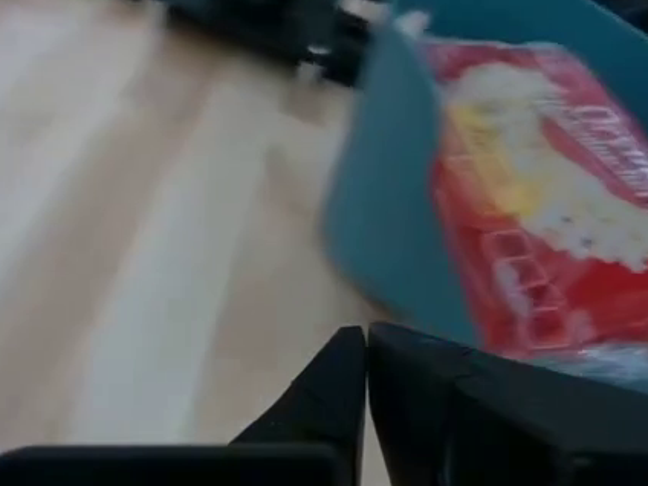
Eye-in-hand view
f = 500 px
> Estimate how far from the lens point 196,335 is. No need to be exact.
I'd estimate 21 centimetres.
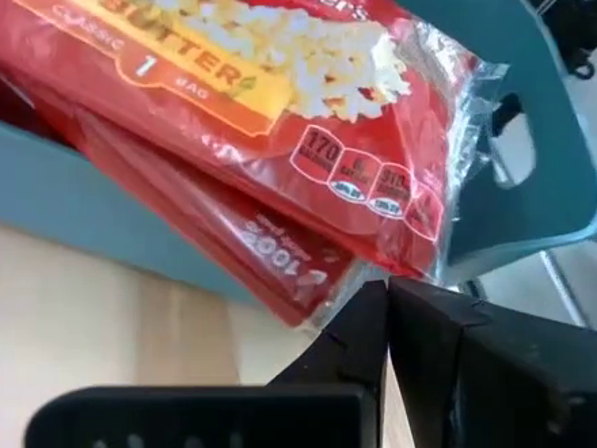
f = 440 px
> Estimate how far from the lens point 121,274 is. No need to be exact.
I'd estimate 17 centimetres.
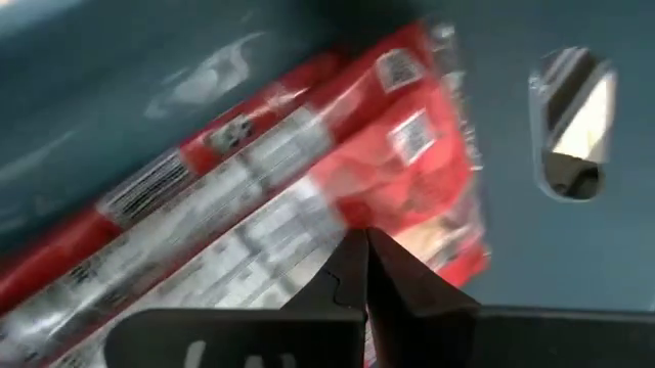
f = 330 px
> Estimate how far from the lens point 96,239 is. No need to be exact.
I'd estimate 10 centimetres.
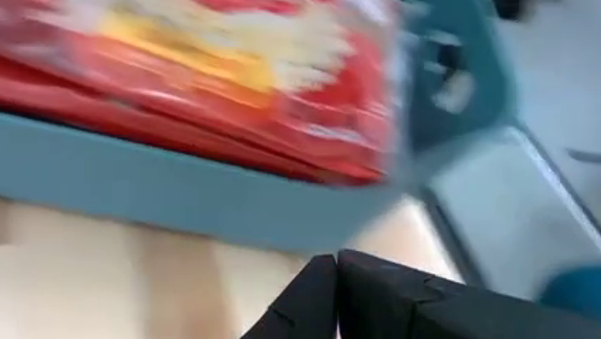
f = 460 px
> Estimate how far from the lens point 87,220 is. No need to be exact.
I'd estimate 21 centimetres.
